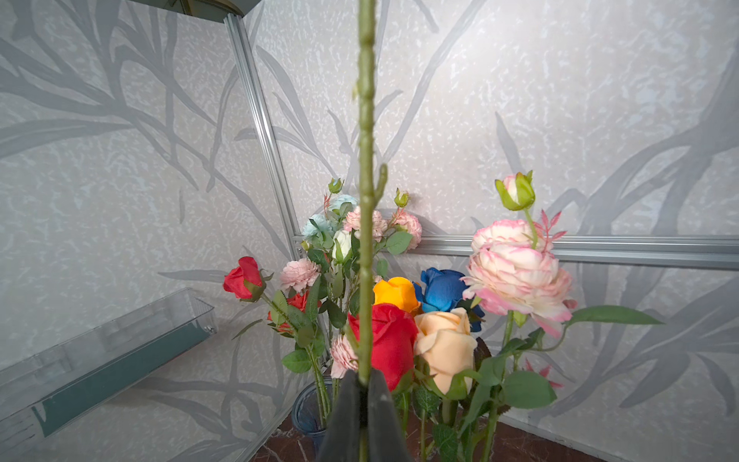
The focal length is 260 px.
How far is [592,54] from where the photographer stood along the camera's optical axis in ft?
1.128

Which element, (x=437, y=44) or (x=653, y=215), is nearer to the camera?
(x=653, y=215)

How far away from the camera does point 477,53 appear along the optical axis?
0.412m

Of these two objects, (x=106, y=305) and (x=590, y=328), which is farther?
(x=106, y=305)

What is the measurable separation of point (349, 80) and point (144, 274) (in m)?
0.562

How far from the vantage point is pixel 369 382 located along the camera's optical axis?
84 millimetres

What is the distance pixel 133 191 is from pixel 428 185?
583 millimetres

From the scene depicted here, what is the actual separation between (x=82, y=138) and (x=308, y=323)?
50.1 cm

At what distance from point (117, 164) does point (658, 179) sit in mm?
872

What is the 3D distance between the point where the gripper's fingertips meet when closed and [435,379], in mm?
115

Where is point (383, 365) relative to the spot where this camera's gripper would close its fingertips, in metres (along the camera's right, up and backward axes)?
(0.017, -0.033, -0.081)

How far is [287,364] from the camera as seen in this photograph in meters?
0.425

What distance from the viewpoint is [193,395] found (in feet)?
1.955

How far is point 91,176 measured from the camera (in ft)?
1.523

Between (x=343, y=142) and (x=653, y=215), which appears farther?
(x=343, y=142)

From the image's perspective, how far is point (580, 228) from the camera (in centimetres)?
41.1

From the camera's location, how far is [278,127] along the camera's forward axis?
0.709 metres

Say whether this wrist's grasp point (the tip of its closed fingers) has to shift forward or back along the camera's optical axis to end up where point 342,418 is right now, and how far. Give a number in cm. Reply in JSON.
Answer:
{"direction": "back", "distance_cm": 2.4}

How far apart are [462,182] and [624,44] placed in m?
0.252

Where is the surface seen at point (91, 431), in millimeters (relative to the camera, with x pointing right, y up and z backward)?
(-484, -335, -467)

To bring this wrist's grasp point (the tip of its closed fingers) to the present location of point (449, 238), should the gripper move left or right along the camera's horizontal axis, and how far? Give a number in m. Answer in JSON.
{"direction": "right", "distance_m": 0.177}

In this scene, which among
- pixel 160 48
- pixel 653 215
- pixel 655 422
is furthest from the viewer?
pixel 160 48

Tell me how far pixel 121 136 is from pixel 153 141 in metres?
0.051

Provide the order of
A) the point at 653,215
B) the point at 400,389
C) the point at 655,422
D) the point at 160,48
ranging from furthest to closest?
1. the point at 160,48
2. the point at 655,422
3. the point at 653,215
4. the point at 400,389

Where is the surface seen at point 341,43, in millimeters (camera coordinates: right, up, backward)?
(-36, 361, -530)

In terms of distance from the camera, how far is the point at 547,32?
0.360 meters

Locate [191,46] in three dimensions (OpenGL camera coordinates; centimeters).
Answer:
(-38.2, 39.7, -58.9)
